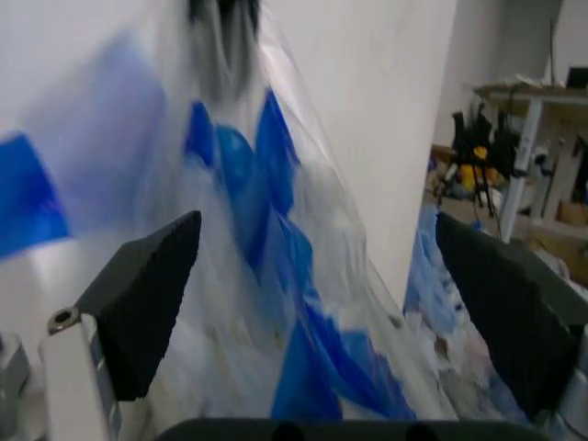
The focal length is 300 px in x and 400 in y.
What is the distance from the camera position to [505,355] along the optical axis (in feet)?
0.286

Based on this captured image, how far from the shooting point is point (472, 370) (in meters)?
0.761

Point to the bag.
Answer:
[276, 302]

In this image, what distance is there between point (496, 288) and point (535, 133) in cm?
160.8

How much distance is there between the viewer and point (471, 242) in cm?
10.2

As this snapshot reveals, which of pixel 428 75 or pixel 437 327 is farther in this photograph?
pixel 437 327

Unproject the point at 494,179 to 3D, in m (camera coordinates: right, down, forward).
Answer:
(1.737, -0.271, 2.530)

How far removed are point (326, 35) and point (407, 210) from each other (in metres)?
0.353

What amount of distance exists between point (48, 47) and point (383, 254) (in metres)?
0.527

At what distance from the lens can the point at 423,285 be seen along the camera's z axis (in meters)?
0.839

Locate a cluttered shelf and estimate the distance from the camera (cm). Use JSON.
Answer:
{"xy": [527, 102], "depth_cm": 133.8}

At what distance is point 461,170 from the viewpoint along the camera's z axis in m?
2.676

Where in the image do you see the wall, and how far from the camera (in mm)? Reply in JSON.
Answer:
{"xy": [386, 109], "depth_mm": 485}

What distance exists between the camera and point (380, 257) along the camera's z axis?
570 mm

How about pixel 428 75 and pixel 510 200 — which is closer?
pixel 428 75

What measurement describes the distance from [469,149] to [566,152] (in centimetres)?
64.1

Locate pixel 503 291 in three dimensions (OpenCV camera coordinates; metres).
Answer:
(0.063, 0.016, 0.088)

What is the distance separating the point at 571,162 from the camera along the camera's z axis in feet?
6.799

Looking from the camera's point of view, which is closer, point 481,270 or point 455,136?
point 481,270

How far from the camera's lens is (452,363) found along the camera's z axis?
78.9cm
